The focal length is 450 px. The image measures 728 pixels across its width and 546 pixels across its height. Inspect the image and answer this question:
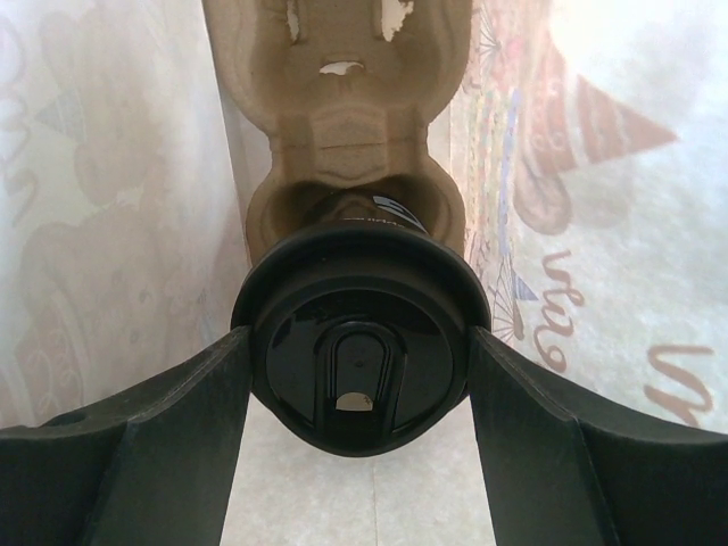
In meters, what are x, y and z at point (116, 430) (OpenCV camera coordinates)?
(-0.037, 0.023, 0.066)

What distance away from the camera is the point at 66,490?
0.056 m

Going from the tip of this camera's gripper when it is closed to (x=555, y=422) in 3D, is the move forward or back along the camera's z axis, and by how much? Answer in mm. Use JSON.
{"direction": "back", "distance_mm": 71}

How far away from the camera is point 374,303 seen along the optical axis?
5.16 inches

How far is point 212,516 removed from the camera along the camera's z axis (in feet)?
0.350

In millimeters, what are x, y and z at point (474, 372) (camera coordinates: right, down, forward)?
(33, 28, 133)

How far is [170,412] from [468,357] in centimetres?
9.2

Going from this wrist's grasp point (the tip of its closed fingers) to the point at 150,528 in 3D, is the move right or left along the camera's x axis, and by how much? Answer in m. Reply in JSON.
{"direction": "left", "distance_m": 0.036}

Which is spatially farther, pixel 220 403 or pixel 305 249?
pixel 305 249

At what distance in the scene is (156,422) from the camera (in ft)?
0.254

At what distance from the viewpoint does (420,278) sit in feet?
0.431

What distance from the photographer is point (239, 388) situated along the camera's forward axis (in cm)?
12.8

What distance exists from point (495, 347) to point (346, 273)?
1.81 inches

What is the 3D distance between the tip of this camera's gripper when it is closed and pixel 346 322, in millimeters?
16

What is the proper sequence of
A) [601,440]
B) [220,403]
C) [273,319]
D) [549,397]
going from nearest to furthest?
[601,440] < [549,397] < [220,403] < [273,319]

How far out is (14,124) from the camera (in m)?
0.163

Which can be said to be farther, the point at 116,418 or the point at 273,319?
the point at 273,319

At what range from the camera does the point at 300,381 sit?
5.83 inches

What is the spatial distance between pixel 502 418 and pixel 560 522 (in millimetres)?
32

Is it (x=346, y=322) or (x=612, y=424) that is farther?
(x=346, y=322)

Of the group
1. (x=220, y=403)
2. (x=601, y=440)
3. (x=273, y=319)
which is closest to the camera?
(x=601, y=440)

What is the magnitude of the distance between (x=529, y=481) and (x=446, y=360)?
0.173ft

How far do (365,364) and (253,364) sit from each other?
0.036 m

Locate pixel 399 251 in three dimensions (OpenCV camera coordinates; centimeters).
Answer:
(1.1, -0.8, 13.5)

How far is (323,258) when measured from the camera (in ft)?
0.440

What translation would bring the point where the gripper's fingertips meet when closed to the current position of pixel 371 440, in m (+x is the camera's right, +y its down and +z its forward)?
(0.004, 0.038, 0.008)
